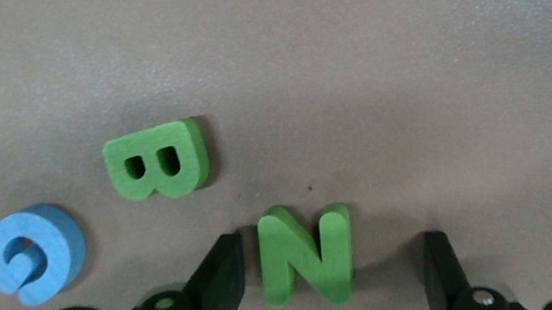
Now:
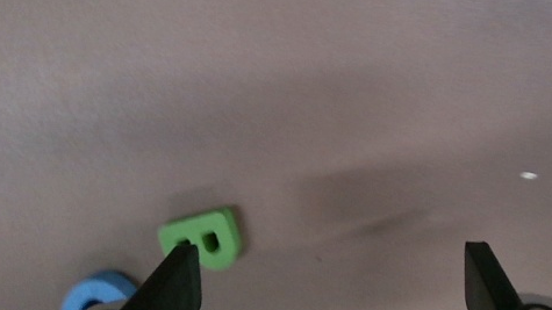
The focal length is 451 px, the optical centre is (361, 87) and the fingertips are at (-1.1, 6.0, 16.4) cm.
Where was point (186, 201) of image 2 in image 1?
[141, 110]
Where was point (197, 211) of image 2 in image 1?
[154, 123]
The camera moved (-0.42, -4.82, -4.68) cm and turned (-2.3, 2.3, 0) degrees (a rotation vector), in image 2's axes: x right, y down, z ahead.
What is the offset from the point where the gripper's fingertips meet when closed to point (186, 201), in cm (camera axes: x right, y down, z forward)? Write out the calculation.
Same point in image 1: (141, 110)
Lens distortion: small
Without the rotation = (141, 110) rotated by (2.3, -2.3, 0) degrees = (118, 92)
Parallax in y = 92 − 201 = -109 px
Pixels from centre = 92 − 87 = 5 px
Depth = (focal length × move down − pixels from centre × move ahead) / parallax = (451 × (-4.82) − 5 × (-4.68)) / (-109) = (-2173.82 − (-23.4)) / (-109) = -2150.42 / (-109) = 19.7 cm
Right of the camera = (x − centre x) × depth / focal length = (186 − 361) × 19.7 / 451 = -7.6 cm
Down from the camera = (y − centre y) × depth / focal length = (201 − 87) × 19.7 / 451 = 5.0 cm
Offset = (right, down, depth) − fingertips = (-7.6, 5.0, 19.7) − (-1.1, 6.0, 16.4) = (-6.5, -1.0, 3.3) cm
Between the fingers? no
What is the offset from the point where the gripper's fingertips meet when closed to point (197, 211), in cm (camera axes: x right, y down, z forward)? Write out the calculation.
Same point in image 1: (154, 123)
Lens distortion: small
Without the rotation = (154, 123) rotated by (2.3, -2.3, 0) degrees = (132, 105)
Parallax in y = 105 − 211 = -106 px
Pixels from centre = 105 − 87 = 18 px
Depth = (focal length × move down − pixels from centre × move ahead) / parallax = (451 × (-4.82) − 18 × (-4.68)) / (-106) = (-2173.82 − (-84.24)) / (-106) = -2089.58 / (-106) = 19.7 cm
Right of the camera = (x − centre x) × depth / focal length = (197 − 361) × 19.7 / 451 = -7.2 cm
Down from the camera = (y − centre y) × depth / focal length = (211 − 87) × 19.7 / 451 = 5.4 cm
Offset = (right, down, depth) − fingertips = (-7.2, 5.4, 19.7) − (-1.1, 6.0, 16.4) = (-6.1, -0.6, 3.3) cm
Between the fingers? no
